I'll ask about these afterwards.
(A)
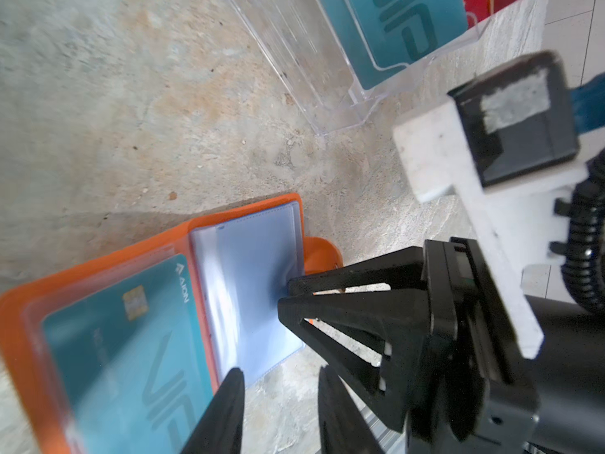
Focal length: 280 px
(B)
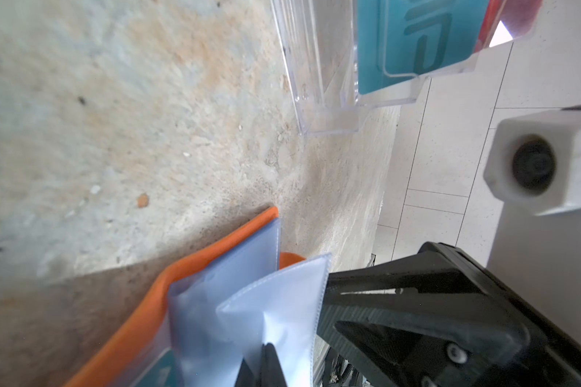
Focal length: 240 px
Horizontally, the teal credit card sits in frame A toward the left.
